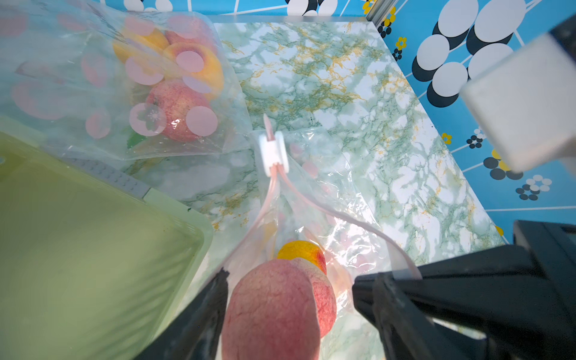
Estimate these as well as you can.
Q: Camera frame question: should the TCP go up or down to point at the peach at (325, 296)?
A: Down
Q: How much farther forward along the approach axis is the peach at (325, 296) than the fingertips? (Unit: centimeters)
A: Approx. 3.9 cm
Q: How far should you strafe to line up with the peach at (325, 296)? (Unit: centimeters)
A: 2.2 cm to the right
